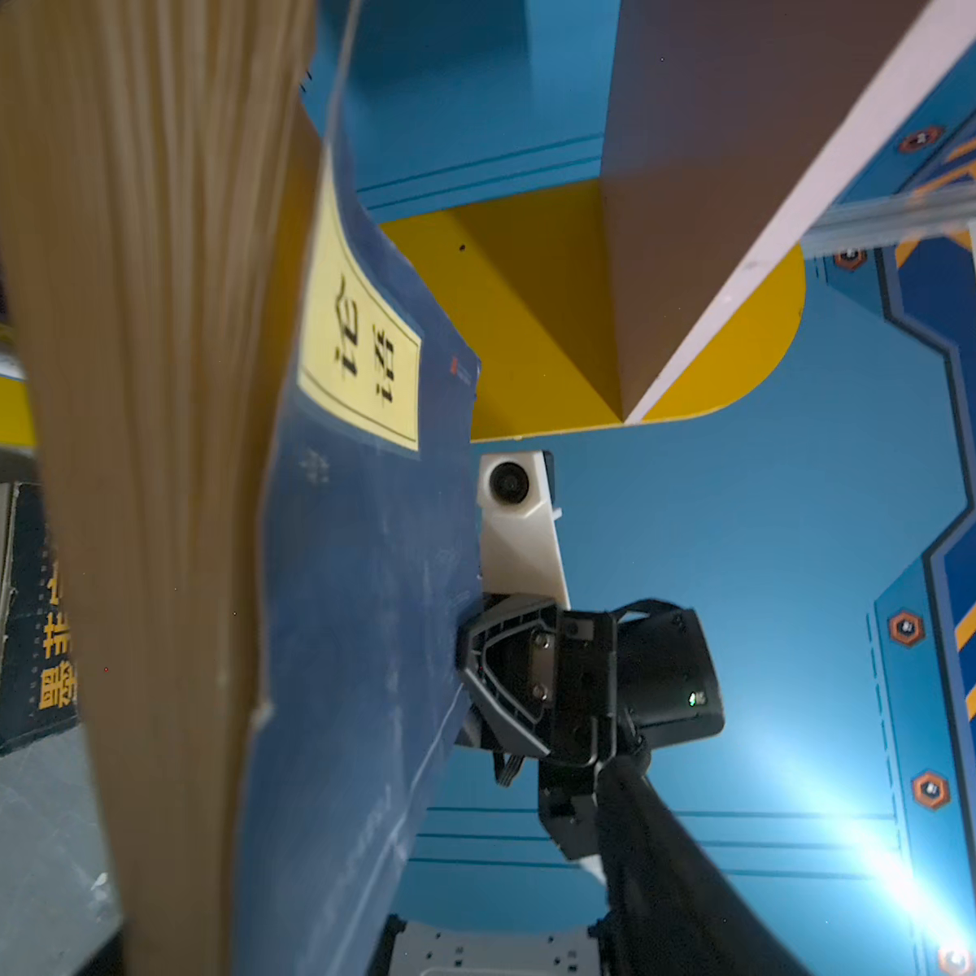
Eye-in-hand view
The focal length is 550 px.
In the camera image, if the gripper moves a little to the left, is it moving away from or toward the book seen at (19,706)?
toward
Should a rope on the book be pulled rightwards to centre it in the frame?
yes
